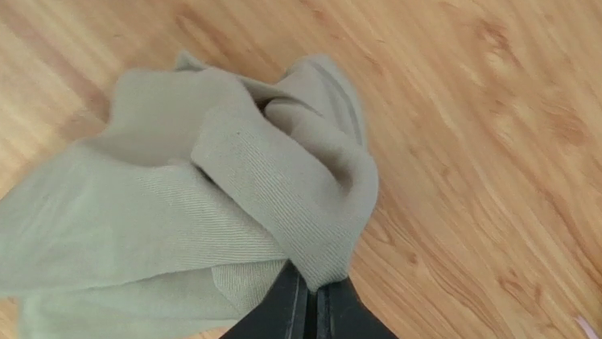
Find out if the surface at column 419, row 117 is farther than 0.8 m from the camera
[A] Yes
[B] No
B
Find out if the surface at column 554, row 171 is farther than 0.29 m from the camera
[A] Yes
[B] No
A
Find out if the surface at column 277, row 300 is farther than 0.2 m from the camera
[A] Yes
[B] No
B
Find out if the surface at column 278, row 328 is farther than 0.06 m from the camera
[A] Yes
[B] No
A
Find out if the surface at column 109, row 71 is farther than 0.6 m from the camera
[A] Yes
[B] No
B
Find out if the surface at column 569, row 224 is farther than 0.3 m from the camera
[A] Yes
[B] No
A
